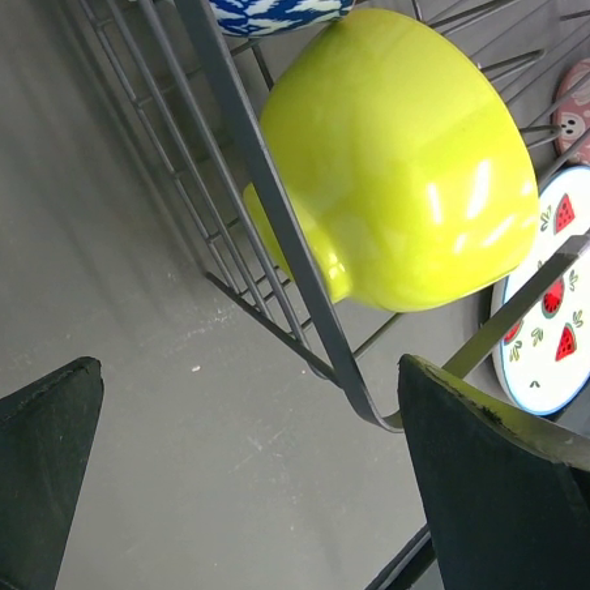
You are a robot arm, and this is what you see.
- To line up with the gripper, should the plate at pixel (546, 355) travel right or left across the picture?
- Left
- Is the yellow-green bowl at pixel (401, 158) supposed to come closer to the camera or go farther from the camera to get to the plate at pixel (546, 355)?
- Farther
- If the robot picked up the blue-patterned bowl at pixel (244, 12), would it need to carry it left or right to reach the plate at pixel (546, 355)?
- Right
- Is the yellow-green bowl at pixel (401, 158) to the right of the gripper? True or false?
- True
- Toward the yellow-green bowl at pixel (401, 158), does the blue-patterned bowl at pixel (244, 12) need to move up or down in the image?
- Down
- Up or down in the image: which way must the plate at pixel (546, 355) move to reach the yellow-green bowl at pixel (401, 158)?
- Up
